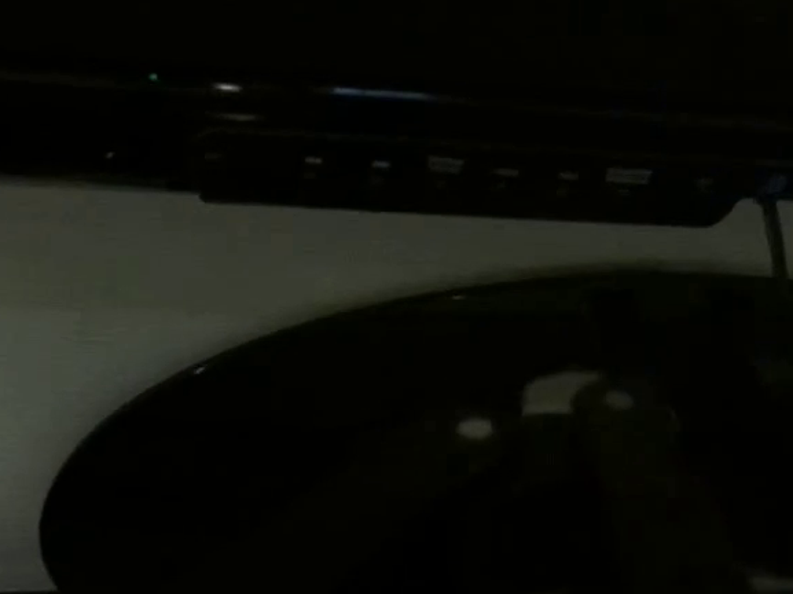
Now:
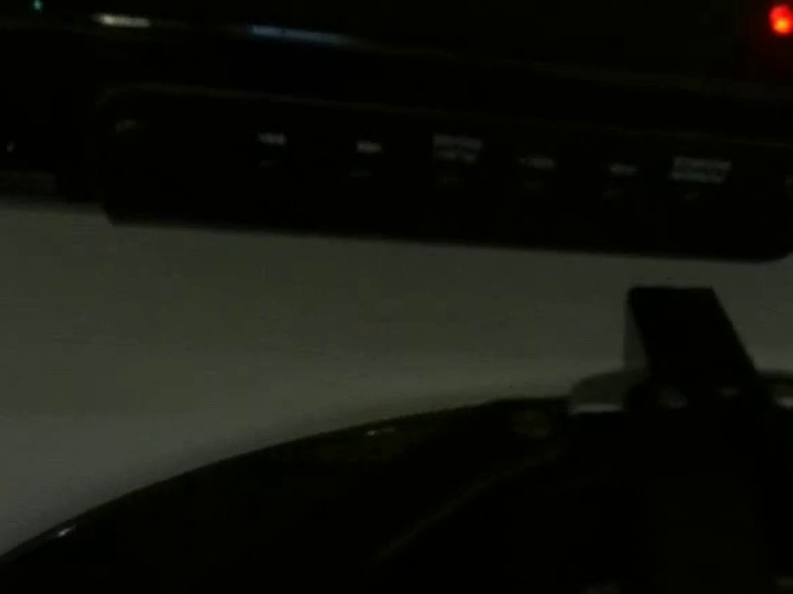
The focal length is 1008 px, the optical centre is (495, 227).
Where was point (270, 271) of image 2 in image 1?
hidden
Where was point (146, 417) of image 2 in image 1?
[261, 274]
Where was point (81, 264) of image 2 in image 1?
hidden
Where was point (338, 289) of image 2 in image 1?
hidden
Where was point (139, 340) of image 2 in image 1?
[255, 216]
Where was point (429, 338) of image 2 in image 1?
[484, 218]
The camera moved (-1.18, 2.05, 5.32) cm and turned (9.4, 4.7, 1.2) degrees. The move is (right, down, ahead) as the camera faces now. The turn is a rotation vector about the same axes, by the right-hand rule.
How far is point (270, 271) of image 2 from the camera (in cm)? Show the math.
Same point in image 1: hidden, so can't triangulate
Depth by eye ≈ 24.1 cm
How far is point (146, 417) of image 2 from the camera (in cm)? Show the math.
Same point in image 1: (261, 274)
Lens distortion: small
Without the rotation = (261, 274) rotated by (-9.4, -4.7, -1.2) degrees = (168, 452)
Shift in y = 452 − 417 = 35 px
Pixels from centre = 452 − 227 = 225 px
Depth = (focal length × move down − pixels from centre × move ahead) ÷ shift = (1008 × 2.05 − 225 × 5.32) ÷ 35 = (2066.4 − 1197) ÷ 35 = 869.4 ÷ 35 = 24.8 cm
